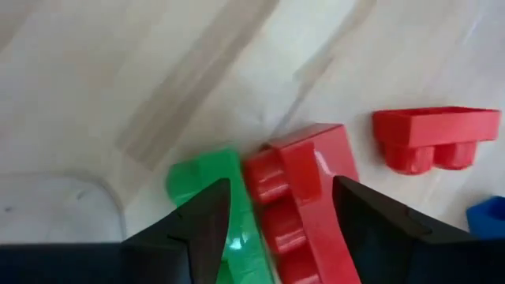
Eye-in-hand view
[request] Vertically, in the gripper's view, how far is the red block at x=304, y=206 from the jaws' center line? (Unit: m) Use a full sentence.
[reply] The vertical component of the red block at x=304, y=206's offset from the gripper axis, in the wrist image, is 0.022 meters down.
[request] how far left or right do the fingers have to go to be in line with the red block at x=304, y=206
(Unit: m) Use a full sentence.
[reply] The lateral shift required before the jaws line up with the red block at x=304, y=206 is 0.015 meters right.
